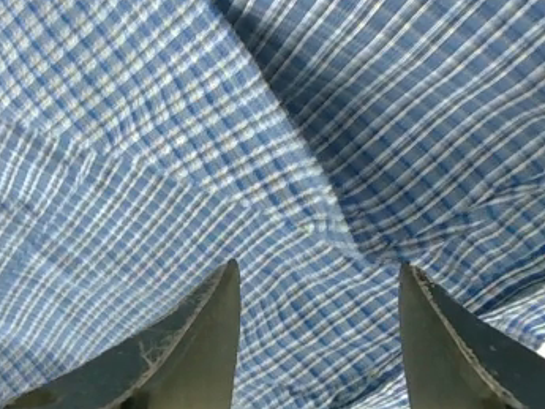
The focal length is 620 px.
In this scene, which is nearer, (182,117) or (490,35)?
(490,35)

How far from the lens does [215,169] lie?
229mm

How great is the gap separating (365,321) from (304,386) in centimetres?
4.6

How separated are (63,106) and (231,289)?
0.442ft

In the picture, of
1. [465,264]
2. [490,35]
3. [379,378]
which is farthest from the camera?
[379,378]

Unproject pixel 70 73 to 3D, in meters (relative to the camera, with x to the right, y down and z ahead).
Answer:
(-0.072, -0.047, 0.227)

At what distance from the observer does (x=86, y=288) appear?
0.30 meters

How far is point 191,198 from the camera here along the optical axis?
0.805ft

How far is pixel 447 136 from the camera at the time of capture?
190 millimetres

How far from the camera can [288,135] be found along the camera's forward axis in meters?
0.21

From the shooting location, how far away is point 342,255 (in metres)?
0.23

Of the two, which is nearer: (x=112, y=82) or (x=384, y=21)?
(x=384, y=21)

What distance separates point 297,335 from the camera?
25.5 cm

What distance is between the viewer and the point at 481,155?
0.19 m

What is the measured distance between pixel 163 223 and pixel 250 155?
0.196 ft

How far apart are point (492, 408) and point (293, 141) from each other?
5.76 inches

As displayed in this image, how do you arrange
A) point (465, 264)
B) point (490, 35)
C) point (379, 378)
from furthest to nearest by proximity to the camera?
point (379, 378), point (465, 264), point (490, 35)

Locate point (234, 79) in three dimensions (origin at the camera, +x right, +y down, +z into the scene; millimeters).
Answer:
(-12, -41, 203)

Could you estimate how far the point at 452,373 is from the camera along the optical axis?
0.09m

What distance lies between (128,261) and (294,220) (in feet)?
0.29

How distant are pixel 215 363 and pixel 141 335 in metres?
0.02

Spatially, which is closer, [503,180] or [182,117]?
[503,180]

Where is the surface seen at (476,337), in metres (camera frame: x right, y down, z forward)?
(0.032, 0.021, 0.096)
